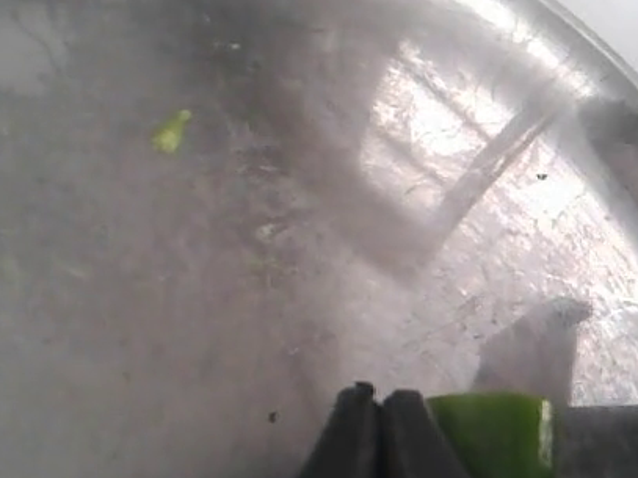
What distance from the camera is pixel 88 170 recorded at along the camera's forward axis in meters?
0.133

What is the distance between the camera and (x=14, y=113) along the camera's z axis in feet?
0.431

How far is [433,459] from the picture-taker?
0.305 feet

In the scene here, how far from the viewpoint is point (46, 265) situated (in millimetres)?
124

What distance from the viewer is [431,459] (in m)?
0.093

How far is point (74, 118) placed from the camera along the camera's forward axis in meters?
0.135

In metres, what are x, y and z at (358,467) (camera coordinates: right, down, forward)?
(0.005, 0.027, 0.092)

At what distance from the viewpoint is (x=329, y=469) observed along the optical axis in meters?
0.092

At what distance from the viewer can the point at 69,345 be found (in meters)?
0.122

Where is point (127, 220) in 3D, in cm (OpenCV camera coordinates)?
(-3.2, -0.3, 13.2)

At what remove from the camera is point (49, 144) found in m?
0.132
